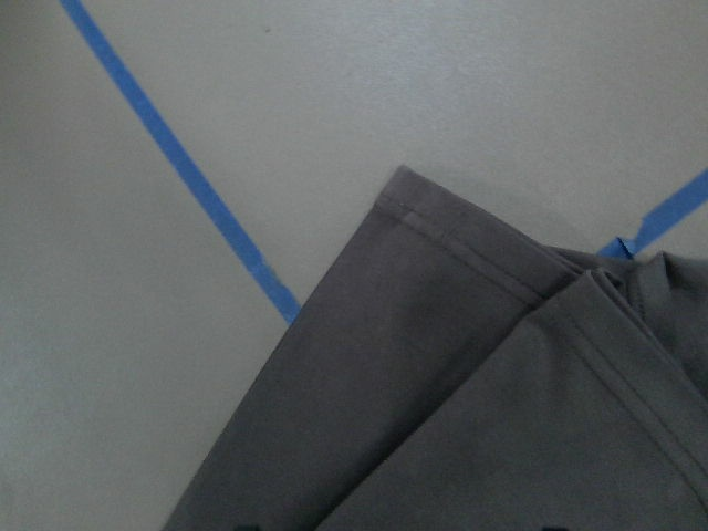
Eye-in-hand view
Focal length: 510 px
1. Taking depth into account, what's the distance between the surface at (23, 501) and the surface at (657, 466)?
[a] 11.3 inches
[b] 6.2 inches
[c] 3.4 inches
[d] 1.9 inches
a
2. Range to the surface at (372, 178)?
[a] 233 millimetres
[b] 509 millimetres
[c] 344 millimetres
a
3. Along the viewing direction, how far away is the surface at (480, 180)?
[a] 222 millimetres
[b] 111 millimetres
a
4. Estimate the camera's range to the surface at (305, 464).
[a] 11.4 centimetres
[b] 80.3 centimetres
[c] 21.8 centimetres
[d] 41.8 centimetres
c
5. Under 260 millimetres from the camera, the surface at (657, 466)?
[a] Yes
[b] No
a
